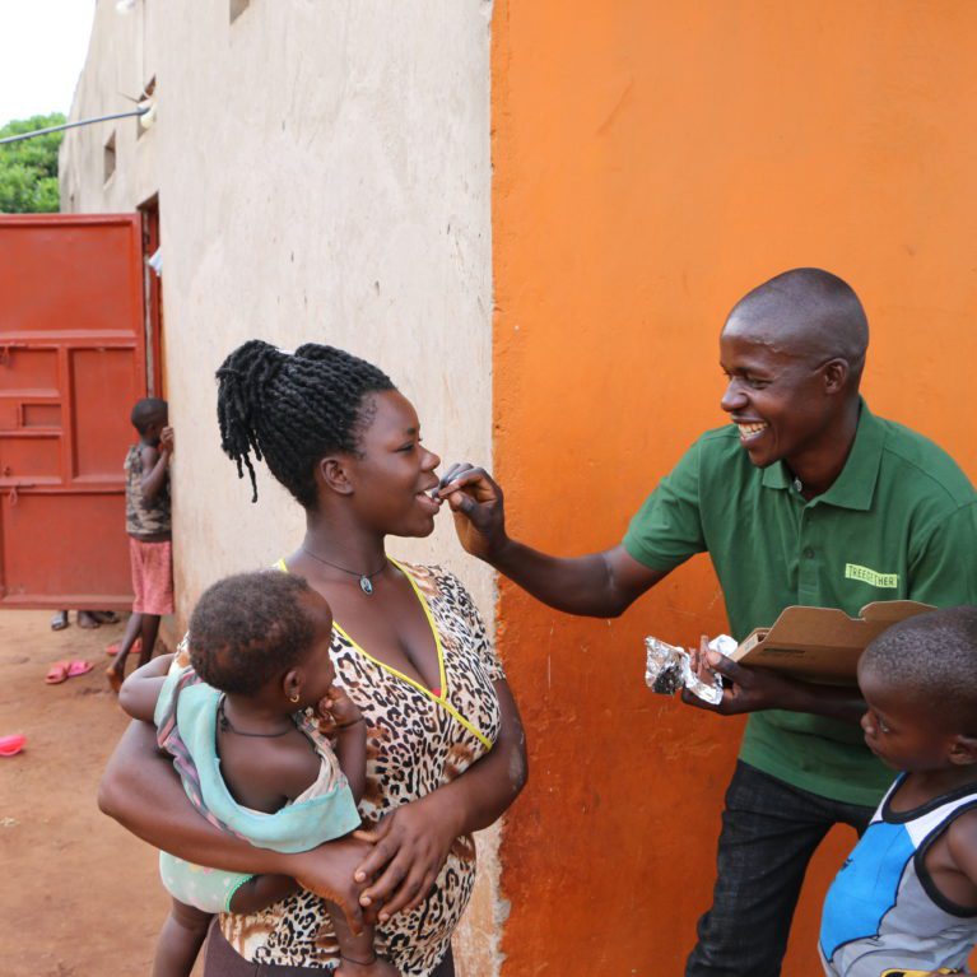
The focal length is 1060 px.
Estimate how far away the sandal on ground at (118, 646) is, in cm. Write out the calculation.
Edges: (104, 650), (140, 645)
Physical span ~ 25.8 cm
Span in the image = sqrt((140 - 104)**2 + (650 - 645)**2) = 36 px
Distance from the camera = focal length * physical span / span in the image = 1060 * 25.8 / 36 = 759.7 cm
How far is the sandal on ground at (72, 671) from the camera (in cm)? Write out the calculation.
Edges: (44, 681), (92, 663)
Physical span ~ 35.1 cm
Span in the image = sqrt((92 - 44)**2 + (681 - 663)**2) = 51 px
Distance from the camera = focal length * physical span / span in the image = 1060 * 35.1 / 51 = 729.5 cm
